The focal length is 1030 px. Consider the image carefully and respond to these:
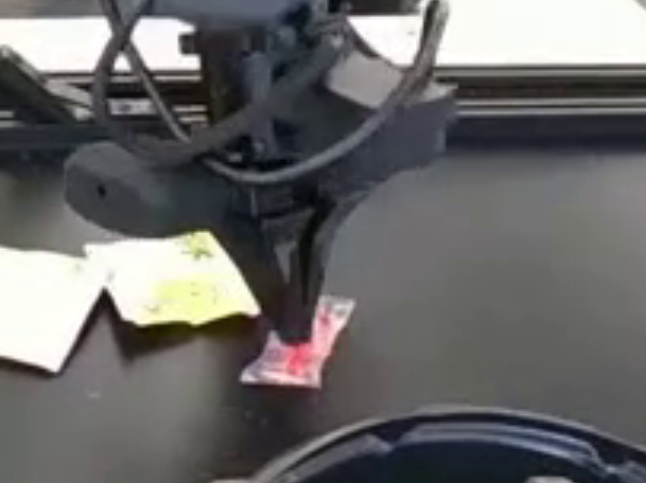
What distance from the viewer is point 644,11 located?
3.104m

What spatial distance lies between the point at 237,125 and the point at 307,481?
0.515 ft

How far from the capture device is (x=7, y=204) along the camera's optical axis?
59.8 cm

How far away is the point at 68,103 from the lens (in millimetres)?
639

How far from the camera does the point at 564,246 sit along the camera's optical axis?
2.057 ft

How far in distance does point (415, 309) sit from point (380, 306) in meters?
0.019

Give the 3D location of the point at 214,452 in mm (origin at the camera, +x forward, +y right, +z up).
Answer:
(463, -50, -97)

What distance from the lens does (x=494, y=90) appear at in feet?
2.476

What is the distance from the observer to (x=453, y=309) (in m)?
0.567

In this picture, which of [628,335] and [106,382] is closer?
[106,382]

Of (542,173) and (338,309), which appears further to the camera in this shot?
(542,173)

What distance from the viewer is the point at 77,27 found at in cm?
76.6

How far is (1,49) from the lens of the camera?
616 mm

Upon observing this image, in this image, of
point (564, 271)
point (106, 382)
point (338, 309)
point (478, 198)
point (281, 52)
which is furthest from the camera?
point (478, 198)

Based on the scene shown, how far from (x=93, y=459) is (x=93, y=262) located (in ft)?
0.453

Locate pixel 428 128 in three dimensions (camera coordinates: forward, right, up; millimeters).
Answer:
(419, 41, 44)

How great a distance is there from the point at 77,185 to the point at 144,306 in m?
0.119

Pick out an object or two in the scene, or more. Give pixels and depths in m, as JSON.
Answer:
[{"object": "yellow candies", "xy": [14, 300], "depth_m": 0.527}]
